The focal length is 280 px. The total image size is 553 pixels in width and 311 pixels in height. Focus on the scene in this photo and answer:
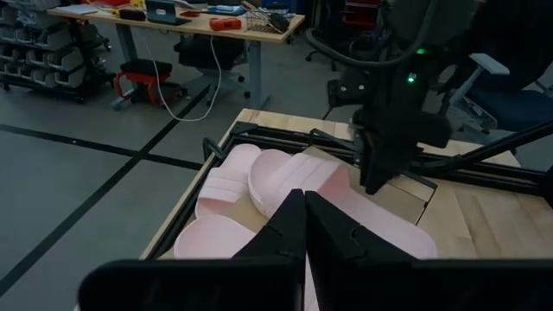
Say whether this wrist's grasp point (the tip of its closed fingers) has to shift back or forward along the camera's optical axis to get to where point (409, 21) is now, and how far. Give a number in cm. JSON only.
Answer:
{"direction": "forward", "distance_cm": 12.8}

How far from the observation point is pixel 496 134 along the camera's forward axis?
1961 mm

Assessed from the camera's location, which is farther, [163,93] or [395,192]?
[163,93]

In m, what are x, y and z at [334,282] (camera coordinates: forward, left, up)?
(0.066, -0.013, -0.030)

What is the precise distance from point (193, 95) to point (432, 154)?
2492mm

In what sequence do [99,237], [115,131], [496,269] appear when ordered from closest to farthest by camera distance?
[496,269]
[99,237]
[115,131]

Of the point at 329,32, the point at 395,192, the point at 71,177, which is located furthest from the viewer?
the point at 329,32

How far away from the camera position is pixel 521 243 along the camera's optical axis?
51.7 cm

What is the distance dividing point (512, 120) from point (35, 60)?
3.626m

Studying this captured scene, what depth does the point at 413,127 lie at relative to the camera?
25.7 cm

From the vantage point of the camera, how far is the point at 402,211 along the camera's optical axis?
0.378 metres

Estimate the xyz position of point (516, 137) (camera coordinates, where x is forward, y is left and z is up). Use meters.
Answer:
(0.561, -0.483, 0.041)

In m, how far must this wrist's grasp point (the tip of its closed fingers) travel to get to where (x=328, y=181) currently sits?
0.233

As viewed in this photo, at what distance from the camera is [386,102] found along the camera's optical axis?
0.849 feet

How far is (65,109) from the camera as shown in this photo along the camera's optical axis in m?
2.508

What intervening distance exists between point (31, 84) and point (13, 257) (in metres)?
1.868

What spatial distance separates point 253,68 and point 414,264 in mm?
2343

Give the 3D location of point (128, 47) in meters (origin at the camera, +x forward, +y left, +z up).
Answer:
(2.490, 1.348, 0.996)

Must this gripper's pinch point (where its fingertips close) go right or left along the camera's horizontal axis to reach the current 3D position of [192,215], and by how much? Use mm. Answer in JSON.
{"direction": "left", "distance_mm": 175}

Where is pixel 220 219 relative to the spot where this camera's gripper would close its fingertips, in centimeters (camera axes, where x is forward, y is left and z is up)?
(20.3, 7.5, -5.0)

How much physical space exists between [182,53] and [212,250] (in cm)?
249.5

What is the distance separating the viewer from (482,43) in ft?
5.751

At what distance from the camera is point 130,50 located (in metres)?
2.513

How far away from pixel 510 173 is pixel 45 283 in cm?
183.7

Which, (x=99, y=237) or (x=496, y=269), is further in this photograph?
(x=99, y=237)

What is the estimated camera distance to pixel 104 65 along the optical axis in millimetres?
2903
